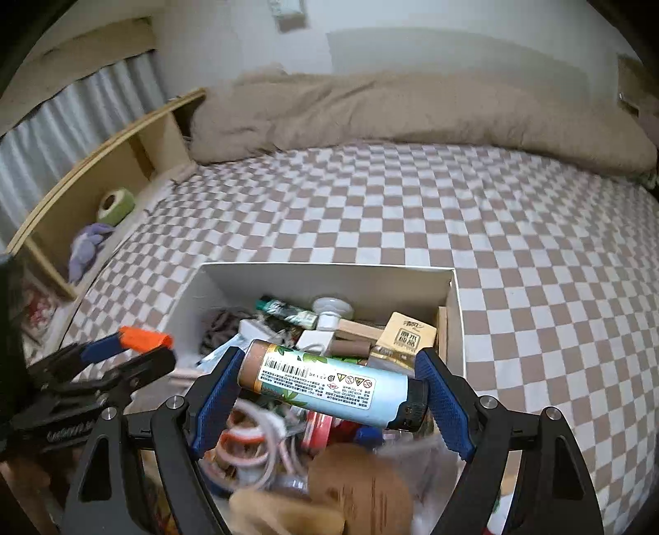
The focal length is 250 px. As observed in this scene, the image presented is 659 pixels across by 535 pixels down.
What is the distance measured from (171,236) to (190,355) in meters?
0.43

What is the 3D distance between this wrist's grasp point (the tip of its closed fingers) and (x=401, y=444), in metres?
0.11

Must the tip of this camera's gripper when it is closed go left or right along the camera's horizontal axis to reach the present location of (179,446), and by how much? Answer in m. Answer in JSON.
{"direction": "left", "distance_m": 0.043}

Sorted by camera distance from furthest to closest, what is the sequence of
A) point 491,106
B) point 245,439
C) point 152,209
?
point 152,209 > point 491,106 > point 245,439

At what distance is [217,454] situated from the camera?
0.608 ft

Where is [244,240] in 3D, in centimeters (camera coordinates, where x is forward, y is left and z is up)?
(50.4, 18.3, 8.9)

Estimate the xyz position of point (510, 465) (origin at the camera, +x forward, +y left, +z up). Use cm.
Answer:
(17.3, -19.8, -20.3)

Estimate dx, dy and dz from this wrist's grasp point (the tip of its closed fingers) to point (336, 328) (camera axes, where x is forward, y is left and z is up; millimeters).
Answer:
(157, -4, -15)

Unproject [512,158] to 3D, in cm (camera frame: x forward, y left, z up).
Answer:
(53.8, -52.9, 36.4)

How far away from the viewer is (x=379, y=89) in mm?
647

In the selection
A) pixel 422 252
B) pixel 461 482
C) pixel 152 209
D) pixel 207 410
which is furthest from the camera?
pixel 152 209

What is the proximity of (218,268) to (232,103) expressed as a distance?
76.4 centimetres

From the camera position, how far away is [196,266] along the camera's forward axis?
18.79 inches

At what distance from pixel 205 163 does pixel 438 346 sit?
0.97m

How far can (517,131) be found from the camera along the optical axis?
0.50 meters

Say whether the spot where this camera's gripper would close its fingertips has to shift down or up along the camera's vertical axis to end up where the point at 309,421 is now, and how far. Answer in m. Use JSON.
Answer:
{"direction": "down", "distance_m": 0.082}

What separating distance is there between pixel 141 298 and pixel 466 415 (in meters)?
0.60

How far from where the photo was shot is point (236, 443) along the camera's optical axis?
185 millimetres

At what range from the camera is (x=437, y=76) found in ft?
1.93

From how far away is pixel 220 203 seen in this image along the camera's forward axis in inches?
24.23

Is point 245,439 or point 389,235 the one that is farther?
point 389,235

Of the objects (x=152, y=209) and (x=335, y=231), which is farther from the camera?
(x=152, y=209)

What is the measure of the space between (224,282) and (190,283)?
5.0 centimetres

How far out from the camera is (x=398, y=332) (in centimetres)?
24.4

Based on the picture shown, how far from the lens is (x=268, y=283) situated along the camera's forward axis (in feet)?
1.01

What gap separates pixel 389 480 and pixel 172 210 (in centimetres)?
82.1
